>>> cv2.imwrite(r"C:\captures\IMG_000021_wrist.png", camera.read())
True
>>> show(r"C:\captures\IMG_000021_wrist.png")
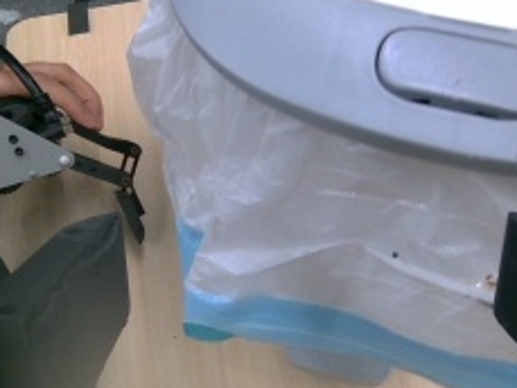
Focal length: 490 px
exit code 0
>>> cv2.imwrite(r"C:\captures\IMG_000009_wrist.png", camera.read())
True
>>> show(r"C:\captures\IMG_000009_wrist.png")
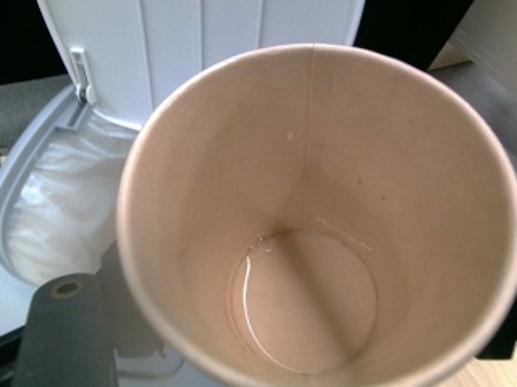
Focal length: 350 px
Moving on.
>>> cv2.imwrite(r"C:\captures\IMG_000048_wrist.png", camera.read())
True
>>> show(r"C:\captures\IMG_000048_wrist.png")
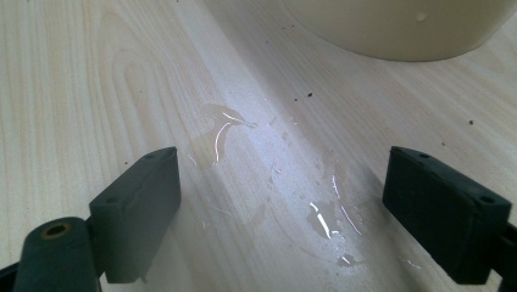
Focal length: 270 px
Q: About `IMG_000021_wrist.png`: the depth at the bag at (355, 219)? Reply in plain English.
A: That's 0.148 m.
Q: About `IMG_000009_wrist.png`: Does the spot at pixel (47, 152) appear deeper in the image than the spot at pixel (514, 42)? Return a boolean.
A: false
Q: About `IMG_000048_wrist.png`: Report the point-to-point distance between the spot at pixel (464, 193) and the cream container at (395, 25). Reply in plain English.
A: ~0.091 m
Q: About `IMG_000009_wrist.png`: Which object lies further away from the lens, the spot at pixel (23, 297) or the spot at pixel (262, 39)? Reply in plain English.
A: It would be the spot at pixel (262, 39).
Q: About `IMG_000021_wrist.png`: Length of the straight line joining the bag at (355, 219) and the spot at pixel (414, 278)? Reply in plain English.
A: My estimate is 0.025 m.
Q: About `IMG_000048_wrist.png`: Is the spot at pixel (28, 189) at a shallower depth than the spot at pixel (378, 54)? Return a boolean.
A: true
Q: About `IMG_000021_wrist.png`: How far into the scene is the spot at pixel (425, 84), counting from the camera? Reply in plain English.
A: Close to 0.119 m.
